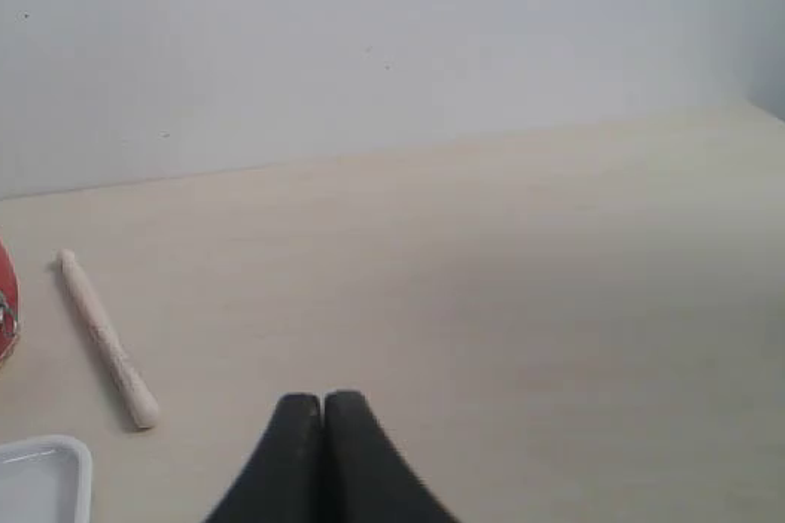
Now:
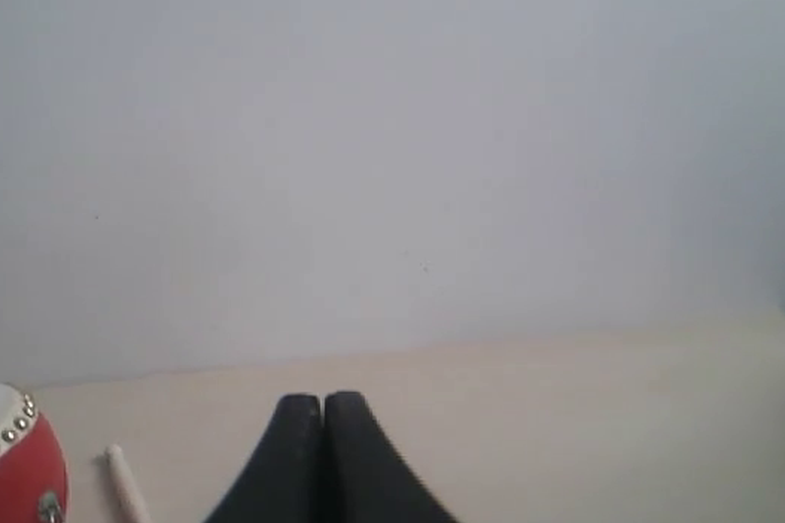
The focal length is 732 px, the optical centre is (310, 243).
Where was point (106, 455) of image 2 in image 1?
[59, 260]
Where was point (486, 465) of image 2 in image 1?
[443, 260]
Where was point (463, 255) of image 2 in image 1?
[429, 51]
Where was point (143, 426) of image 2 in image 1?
[97, 234]
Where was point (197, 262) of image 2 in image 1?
[143, 63]
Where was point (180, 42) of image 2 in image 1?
out of view
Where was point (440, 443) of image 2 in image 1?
[398, 241]
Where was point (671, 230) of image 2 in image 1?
[647, 19]
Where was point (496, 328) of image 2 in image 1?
[460, 130]
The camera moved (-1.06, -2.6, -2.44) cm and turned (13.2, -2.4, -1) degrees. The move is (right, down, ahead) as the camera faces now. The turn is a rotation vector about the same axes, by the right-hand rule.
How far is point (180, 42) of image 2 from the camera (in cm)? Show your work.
In image 1: out of view, so can't triangulate
Depth ≈ 61.9 cm
